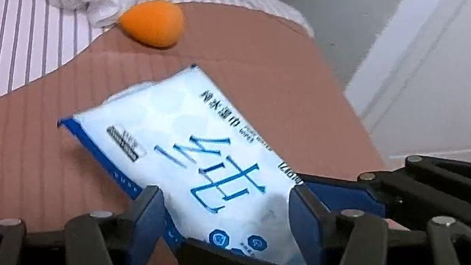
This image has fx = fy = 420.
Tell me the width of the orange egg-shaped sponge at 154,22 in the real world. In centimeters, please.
5 cm
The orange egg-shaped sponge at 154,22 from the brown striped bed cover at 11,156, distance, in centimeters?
15 cm
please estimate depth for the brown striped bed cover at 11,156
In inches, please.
9 in
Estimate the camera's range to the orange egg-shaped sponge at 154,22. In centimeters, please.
33 cm
